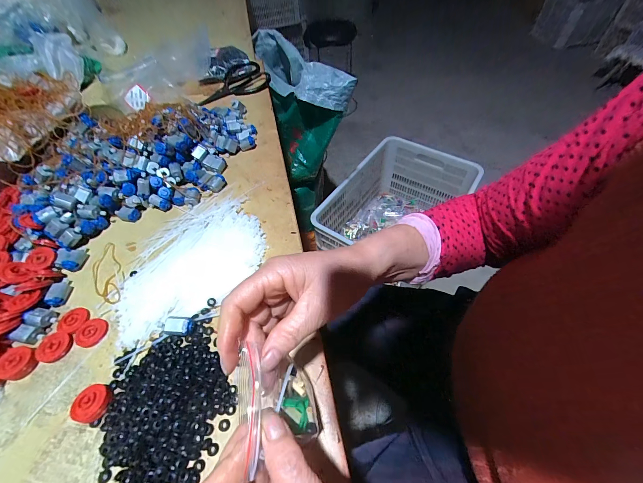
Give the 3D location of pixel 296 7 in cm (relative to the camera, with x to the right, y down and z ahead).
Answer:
(-19.1, -176.6, 216.0)

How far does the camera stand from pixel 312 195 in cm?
96.1

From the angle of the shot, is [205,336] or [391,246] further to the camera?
[205,336]

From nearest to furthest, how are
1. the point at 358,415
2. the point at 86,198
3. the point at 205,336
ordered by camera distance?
the point at 205,336 → the point at 86,198 → the point at 358,415

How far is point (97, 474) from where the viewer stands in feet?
0.83

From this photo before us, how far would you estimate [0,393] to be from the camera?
293 mm

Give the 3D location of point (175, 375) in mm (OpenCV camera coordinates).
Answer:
(-143, 131, 282)

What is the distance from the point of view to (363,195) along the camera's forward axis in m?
1.28

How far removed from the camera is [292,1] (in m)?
2.14

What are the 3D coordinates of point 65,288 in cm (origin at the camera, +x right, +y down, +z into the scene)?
(-32.1, 5.9, 35.8)

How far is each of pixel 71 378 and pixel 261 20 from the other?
275.6cm

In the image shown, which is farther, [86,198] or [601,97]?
[601,97]

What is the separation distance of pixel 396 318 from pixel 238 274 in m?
0.28

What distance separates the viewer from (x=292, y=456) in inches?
6.63

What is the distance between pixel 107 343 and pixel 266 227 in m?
0.23

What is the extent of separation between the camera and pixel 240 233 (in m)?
0.40

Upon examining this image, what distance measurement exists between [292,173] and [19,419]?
2.393 feet

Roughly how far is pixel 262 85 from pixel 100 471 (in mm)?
685

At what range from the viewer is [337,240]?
36.97 inches

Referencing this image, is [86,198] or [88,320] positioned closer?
[88,320]

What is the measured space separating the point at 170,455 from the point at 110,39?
107.5 centimetres

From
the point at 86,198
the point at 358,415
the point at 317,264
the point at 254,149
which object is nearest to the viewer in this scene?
the point at 317,264

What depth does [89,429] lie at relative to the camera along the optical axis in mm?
273
